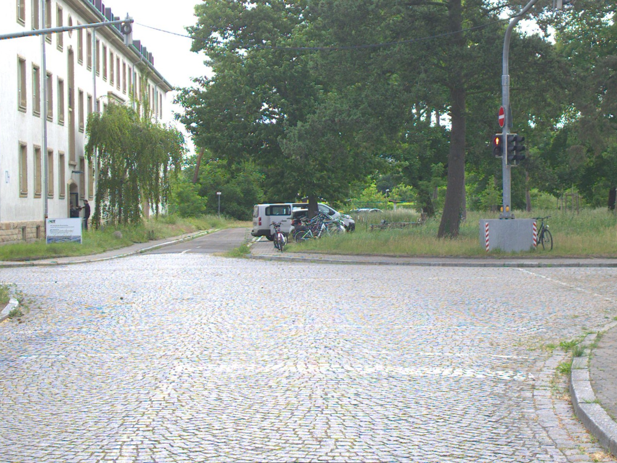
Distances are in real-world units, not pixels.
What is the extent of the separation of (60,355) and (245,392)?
3937 millimetres

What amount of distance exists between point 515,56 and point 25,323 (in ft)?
72.9

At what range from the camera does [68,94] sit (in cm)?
6154

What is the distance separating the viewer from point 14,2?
5027 centimetres

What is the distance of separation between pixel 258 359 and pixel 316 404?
10.4 feet

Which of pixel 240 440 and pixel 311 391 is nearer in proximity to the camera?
pixel 240 440

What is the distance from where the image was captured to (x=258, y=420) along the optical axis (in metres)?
9.50

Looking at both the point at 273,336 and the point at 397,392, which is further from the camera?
the point at 273,336

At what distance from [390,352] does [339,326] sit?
308cm

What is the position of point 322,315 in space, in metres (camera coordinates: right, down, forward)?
(0.20, 1.16, 18.50)

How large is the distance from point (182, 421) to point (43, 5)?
48.6 meters

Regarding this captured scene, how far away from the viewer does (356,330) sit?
54.3 ft

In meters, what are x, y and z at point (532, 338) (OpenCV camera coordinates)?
(2.67, 1.27, 15.75)

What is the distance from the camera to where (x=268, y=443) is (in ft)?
28.7

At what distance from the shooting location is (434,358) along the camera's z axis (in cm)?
1366

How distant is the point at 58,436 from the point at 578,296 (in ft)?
49.1

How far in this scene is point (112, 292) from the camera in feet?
80.0

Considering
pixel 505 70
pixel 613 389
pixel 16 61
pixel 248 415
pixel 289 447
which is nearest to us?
pixel 289 447

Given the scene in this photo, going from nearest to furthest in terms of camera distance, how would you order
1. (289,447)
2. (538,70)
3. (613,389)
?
(289,447)
(613,389)
(538,70)

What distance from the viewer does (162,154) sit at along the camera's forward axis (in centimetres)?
6711

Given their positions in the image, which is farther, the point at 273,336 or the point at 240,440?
the point at 273,336

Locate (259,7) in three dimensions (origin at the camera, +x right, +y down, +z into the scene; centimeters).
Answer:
(-211, -957, 5678)

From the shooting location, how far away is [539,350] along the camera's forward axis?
14.6 meters
